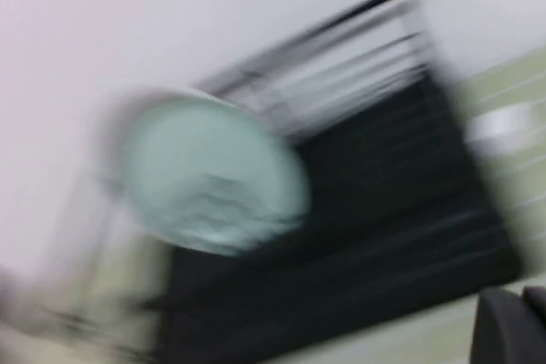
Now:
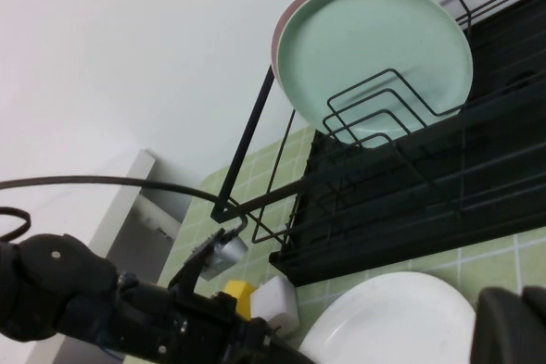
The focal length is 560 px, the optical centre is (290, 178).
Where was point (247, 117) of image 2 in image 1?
[84, 216]
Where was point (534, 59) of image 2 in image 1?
[353, 173]
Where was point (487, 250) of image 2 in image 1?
[312, 356]
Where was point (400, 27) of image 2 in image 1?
[233, 140]
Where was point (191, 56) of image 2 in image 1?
[24, 153]
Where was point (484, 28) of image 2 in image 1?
[313, 142]
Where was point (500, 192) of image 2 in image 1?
[323, 298]
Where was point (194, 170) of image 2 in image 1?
[22, 273]
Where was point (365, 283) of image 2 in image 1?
out of view
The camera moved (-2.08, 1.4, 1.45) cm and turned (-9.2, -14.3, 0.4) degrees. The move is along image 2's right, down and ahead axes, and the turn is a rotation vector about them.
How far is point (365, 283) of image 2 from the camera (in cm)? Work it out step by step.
In image 1: out of view, so can't triangulate
Depth ≈ 51.9 cm
